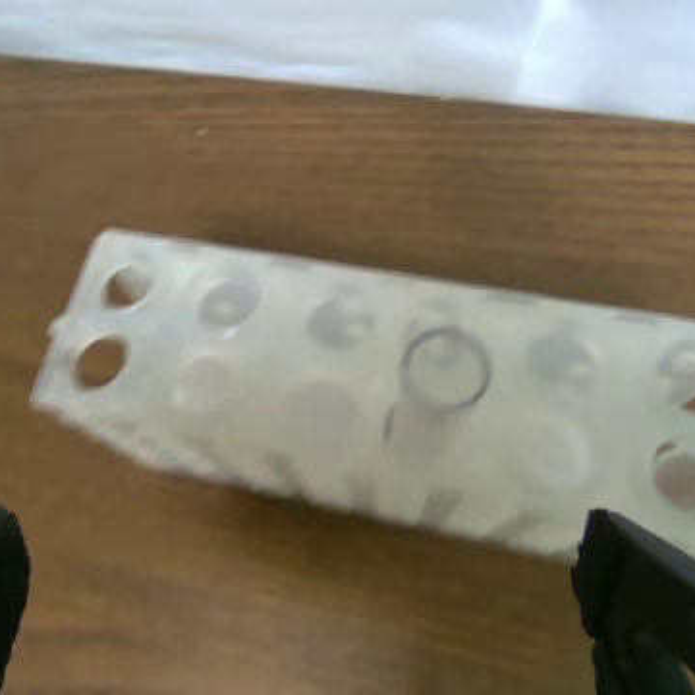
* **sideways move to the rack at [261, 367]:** 1.5 cm left
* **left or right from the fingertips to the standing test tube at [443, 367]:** right
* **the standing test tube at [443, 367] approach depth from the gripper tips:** 6.7 cm
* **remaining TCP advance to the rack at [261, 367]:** 6.9 cm
